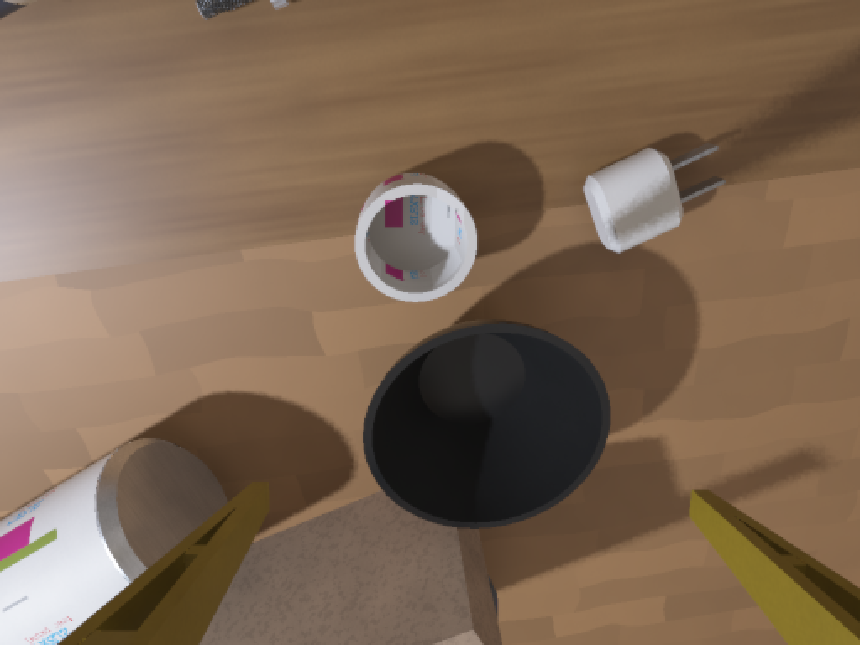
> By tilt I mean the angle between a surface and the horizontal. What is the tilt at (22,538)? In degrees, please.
65
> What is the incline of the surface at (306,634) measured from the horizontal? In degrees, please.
90
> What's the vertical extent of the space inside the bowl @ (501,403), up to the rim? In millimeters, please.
38
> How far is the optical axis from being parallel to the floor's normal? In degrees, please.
26
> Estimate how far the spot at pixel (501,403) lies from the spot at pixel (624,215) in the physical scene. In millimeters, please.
93
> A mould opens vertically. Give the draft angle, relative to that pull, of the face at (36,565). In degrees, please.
47
